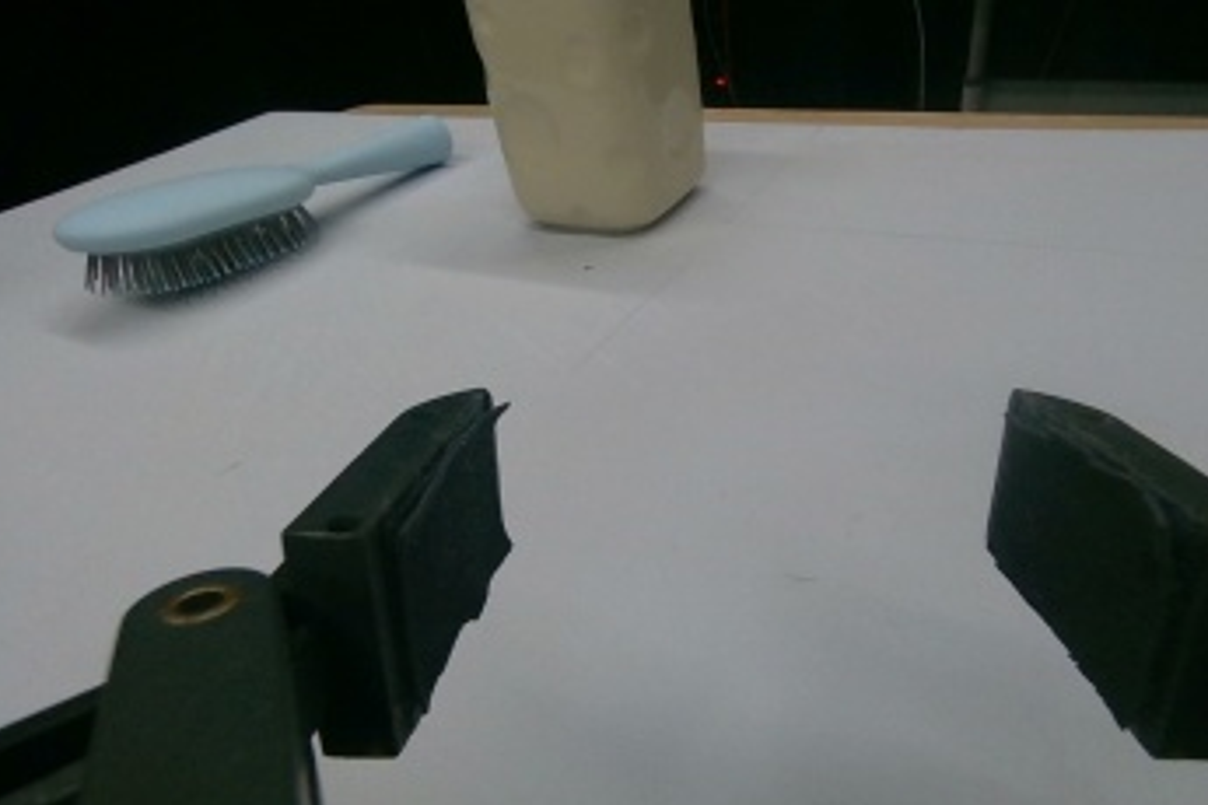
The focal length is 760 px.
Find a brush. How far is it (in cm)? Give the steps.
Position in the image: (176, 236)
Endpoints: (248, 171), (270, 259)
Apparent span = sqrt((270 - 248)**2 + (259 - 171)**2) = 91 px
Real span ~ 4.3 cm
Distance = focal length * real span / apparent span = 760 * 4.3 / 91 = 35.9 cm
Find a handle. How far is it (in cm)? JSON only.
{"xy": [414, 148], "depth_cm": 46.8}
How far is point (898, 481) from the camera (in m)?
0.21
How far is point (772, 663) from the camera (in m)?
0.17
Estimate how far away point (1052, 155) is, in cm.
38.4
